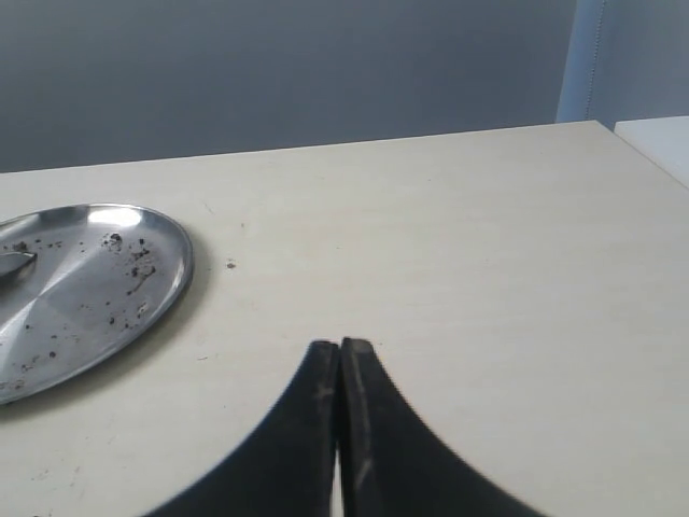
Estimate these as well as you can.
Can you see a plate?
yes

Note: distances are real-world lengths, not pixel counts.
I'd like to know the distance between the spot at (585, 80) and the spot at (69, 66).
~772 mm

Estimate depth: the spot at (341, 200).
~567 mm

